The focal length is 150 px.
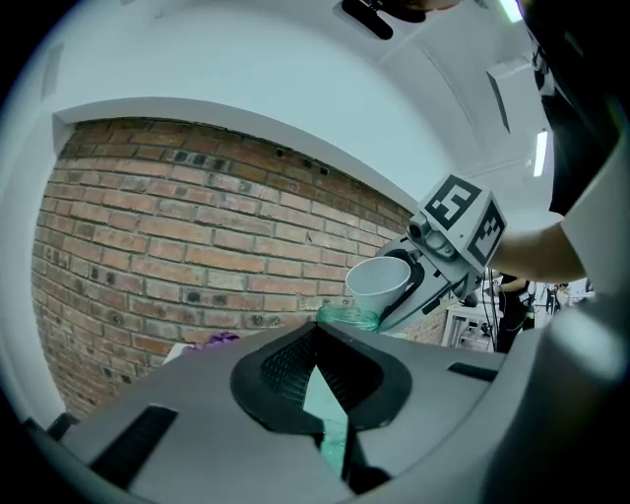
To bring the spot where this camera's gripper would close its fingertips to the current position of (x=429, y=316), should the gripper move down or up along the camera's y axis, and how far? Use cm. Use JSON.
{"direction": "down", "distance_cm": 48.8}

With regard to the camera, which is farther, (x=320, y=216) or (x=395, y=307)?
(x=320, y=216)

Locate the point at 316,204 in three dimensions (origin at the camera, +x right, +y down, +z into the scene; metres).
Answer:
(0.010, -0.176, 0.545)

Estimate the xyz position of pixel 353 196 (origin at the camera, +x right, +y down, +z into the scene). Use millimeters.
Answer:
(180, -247, 639)

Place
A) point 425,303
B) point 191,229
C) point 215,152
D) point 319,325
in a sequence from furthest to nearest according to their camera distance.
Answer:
point 215,152 → point 191,229 → point 425,303 → point 319,325

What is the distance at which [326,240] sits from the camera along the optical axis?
1.820ft

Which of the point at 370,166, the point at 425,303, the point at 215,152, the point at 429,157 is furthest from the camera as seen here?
the point at 429,157

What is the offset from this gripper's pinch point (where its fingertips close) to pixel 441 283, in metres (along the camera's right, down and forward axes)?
(0.125, -0.019, 0.016)

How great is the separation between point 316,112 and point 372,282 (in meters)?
0.56

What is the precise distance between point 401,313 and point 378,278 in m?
0.06

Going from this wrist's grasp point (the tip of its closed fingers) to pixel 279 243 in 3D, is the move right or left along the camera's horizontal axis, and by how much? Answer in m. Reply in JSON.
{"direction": "left", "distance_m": 0.120}

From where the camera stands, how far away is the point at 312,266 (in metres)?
0.52

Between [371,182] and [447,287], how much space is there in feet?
1.92

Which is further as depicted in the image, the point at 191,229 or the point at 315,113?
the point at 315,113

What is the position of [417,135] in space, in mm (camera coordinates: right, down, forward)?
(608, -678, 635)

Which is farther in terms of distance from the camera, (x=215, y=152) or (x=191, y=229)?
(x=215, y=152)

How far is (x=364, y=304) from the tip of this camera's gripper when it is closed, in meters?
0.07

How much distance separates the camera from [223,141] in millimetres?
394

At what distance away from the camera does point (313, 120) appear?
0.39m

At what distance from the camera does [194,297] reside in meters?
0.34

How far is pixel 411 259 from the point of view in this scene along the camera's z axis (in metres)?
0.18

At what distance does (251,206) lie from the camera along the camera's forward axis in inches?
17.16

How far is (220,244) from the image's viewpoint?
388 mm

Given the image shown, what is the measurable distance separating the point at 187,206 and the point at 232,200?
0.450 feet

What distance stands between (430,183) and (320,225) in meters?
0.88

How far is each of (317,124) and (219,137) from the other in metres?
0.34

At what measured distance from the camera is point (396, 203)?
0.80 m
